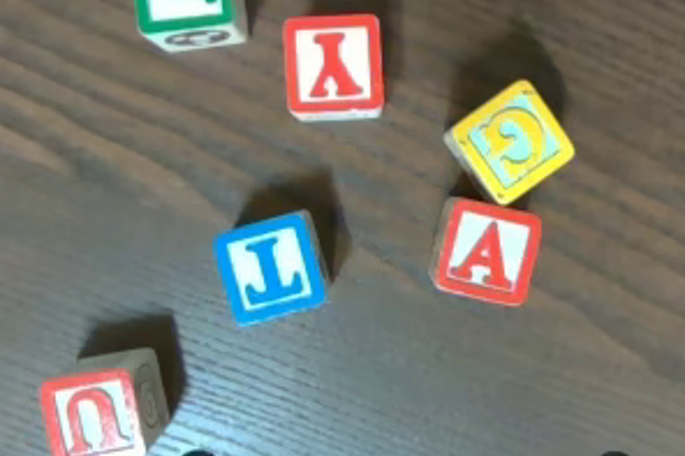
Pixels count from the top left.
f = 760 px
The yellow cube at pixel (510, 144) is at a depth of 24.0 centimetres.
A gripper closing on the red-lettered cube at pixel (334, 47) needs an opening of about 3.0 centimetres.
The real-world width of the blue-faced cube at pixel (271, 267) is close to 3.2 centimetres.
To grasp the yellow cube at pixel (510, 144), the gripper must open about 3.2 centimetres.
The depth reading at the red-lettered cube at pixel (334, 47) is 23.6 centimetres.
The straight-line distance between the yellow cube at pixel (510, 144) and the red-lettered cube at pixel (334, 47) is 6.3 centimetres.
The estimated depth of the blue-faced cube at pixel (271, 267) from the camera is 24.0 centimetres.
